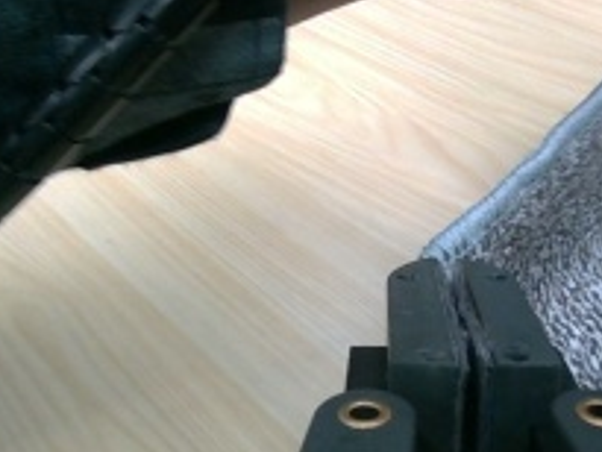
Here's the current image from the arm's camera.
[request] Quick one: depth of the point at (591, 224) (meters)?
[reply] 0.145 meters
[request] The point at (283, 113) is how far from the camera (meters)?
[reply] 0.331 meters
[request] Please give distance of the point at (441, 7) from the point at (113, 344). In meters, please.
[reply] 0.294 meters
